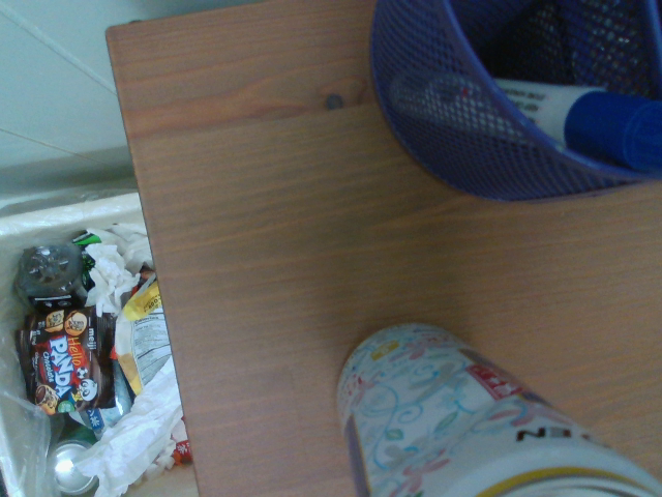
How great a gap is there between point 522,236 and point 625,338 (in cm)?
6.0

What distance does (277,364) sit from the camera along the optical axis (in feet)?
0.82

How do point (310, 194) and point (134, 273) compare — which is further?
point (134, 273)

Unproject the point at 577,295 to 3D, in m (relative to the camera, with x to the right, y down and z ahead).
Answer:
(0.100, 0.022, 0.258)

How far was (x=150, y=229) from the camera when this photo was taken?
24.5cm

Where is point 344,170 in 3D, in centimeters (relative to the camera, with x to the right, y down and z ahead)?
(0.5, -2.9, 25.0)

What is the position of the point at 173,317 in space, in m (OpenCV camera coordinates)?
(-0.063, 0.029, 0.248)

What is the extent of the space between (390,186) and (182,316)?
97 mm

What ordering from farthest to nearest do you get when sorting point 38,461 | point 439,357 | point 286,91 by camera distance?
point 38,461 → point 286,91 → point 439,357

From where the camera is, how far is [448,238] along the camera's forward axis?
254 millimetres

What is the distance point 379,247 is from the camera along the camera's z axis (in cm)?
25.2

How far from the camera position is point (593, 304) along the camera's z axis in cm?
25.9

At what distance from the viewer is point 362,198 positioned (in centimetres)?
25.1

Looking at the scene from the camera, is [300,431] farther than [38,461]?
No

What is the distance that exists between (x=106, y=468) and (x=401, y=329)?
0.59 meters

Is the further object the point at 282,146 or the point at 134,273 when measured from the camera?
the point at 134,273

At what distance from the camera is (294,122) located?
0.25 m

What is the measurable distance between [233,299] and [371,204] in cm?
6.7

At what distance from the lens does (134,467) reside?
72.0 centimetres

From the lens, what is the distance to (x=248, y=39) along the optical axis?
0.803ft

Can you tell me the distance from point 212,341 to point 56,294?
21.52 inches

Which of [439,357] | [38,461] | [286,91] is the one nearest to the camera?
[439,357]

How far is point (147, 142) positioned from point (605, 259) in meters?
0.19
